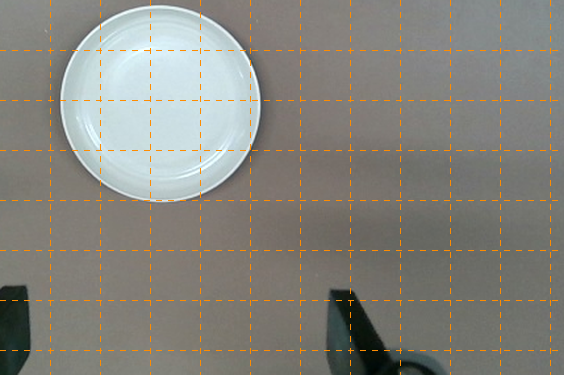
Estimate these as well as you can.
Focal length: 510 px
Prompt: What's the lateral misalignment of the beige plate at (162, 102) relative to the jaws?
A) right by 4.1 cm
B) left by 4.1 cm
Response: B)

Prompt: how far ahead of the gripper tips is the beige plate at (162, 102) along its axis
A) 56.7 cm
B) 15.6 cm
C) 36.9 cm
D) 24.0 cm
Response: C)

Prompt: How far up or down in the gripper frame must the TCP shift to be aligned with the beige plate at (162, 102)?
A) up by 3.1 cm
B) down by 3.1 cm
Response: A)

